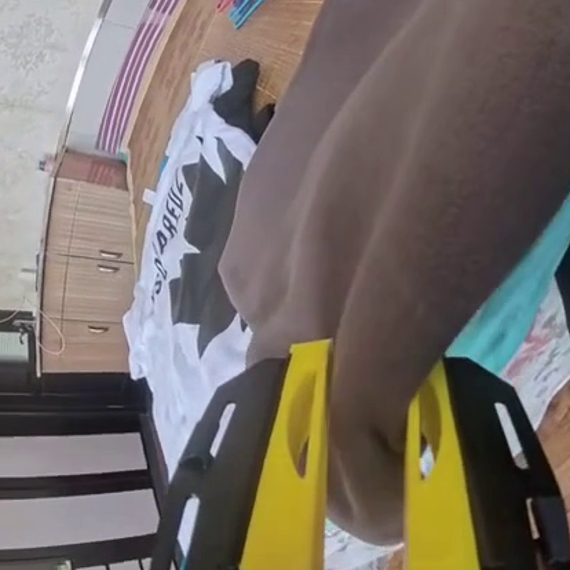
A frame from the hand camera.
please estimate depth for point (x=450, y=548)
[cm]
5.4 centimetres.
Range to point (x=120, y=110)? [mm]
1789 millimetres.
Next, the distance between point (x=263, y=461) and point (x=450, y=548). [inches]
1.7 inches.
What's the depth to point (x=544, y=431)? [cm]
57.6 centimetres.
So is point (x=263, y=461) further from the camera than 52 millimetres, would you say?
Yes.
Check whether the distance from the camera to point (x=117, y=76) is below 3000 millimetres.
Yes.
